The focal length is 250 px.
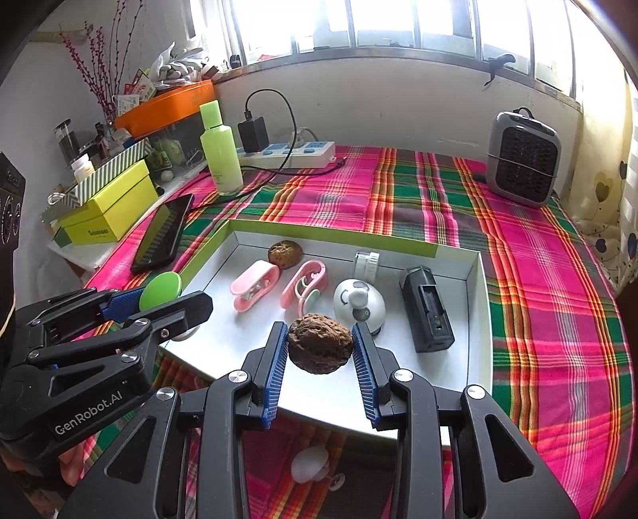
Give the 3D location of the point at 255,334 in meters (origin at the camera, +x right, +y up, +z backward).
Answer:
(-0.048, -0.052, -0.182)

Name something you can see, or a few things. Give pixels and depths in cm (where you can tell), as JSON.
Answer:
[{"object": "yellow box", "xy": [107, 204]}, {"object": "light-green bottle", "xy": [221, 149], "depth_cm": 31.2}, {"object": "grey fan heater", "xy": [523, 157]}, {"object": "small white cylinder", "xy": [367, 262], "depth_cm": 18.4}, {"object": "brown walnut", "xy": [320, 349], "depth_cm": 10.2}, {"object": "white power strip", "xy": [290, 153], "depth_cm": 38.9}]

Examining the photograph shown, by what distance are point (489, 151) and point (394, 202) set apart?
0.586ft

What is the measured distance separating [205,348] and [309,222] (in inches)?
6.78

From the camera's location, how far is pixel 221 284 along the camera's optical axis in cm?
22.4

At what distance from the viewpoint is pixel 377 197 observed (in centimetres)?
29.8

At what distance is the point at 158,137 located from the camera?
42.3cm

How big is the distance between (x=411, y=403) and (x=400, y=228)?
0.215 metres

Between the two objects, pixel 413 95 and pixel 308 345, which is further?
pixel 413 95

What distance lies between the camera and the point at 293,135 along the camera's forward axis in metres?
0.404

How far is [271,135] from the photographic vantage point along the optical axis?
560 millimetres

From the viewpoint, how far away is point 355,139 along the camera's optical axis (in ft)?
1.683

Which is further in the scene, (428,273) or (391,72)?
(391,72)

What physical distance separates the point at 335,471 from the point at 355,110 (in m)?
0.598

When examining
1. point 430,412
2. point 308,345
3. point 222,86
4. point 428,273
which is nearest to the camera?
point 430,412

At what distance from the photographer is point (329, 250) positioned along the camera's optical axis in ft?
0.723

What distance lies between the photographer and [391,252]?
198 mm

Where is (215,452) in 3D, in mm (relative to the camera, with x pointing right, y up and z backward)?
(-25, -46, -45)
